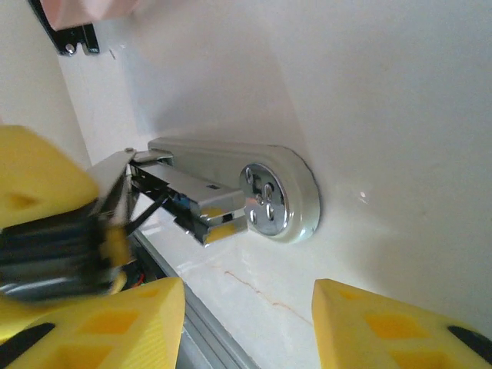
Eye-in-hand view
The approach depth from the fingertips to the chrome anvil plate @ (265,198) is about one inch.
